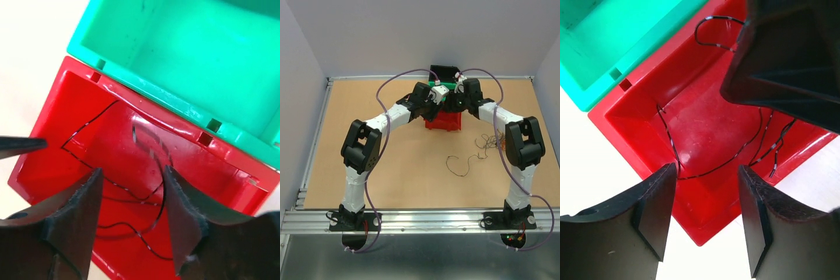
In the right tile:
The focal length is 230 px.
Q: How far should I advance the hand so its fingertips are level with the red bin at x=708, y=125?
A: Roughly 7.3cm ahead of the tips.
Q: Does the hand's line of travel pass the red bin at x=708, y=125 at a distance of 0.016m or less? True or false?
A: false
